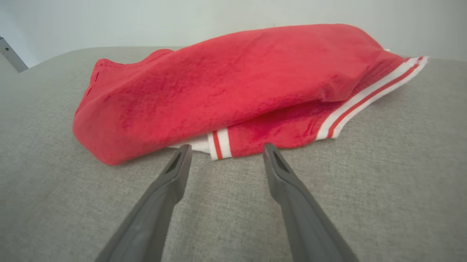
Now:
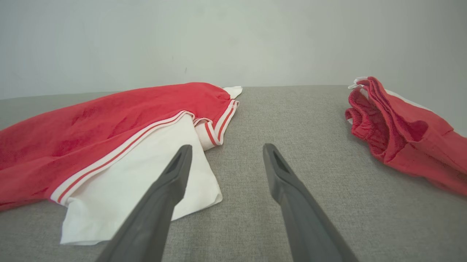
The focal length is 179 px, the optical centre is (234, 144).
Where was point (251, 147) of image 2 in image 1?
[421, 143]
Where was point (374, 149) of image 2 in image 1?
out of view
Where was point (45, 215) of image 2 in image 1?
[131, 192]
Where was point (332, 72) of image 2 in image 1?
out of view
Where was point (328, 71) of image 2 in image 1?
out of view
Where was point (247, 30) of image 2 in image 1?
out of view
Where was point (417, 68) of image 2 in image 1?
out of view
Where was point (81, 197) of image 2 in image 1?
hidden
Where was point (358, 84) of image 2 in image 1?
out of view
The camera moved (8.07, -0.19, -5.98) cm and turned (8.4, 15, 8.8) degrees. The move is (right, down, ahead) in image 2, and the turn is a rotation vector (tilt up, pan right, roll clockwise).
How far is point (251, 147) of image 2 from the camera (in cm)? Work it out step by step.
Same point in image 1: (421, 143)
Lens distortion: too large to triangulate
Estimated depth ≈ 22.1 cm
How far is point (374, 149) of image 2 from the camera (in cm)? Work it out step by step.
Same point in image 1: out of view, so can't triangulate
Estimated depth ≈ 20.8 cm
